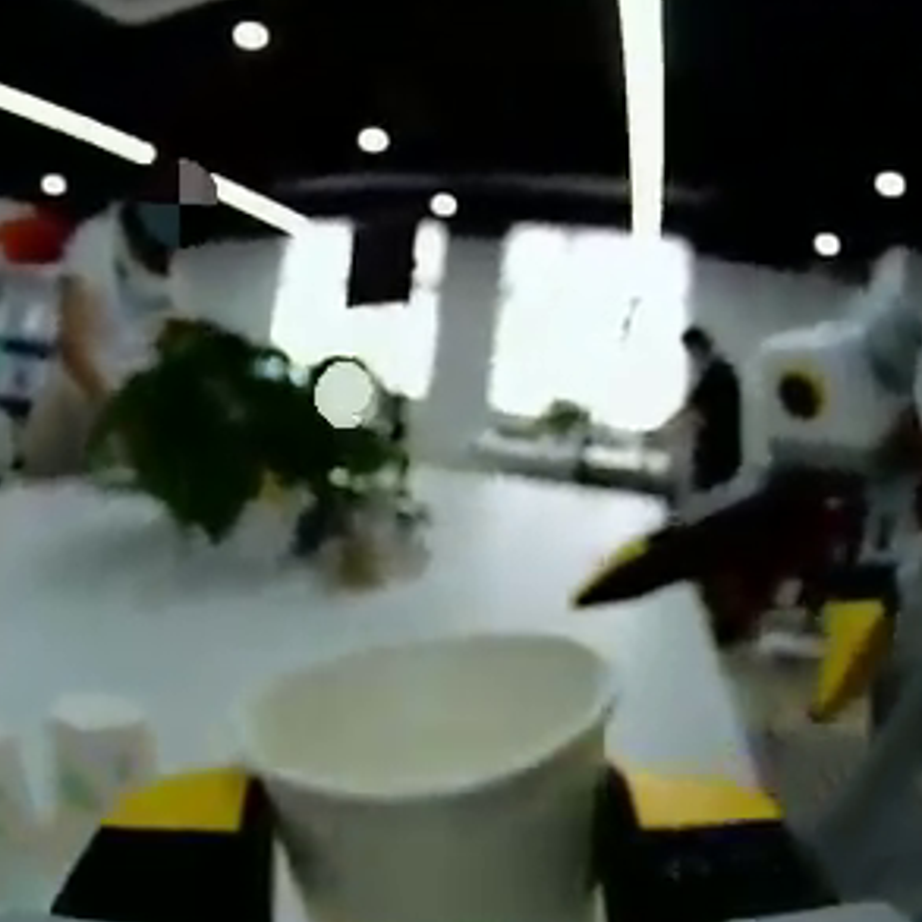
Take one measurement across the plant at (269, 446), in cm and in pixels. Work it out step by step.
True span ≈ 38.0 cm
Edge pixels: (108, 406), (404, 480)
Span in the image = √((404 - 108)² + (480 - 406)²) = 305 px
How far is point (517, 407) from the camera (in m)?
5.31
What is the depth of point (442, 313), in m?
5.48
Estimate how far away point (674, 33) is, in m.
2.61
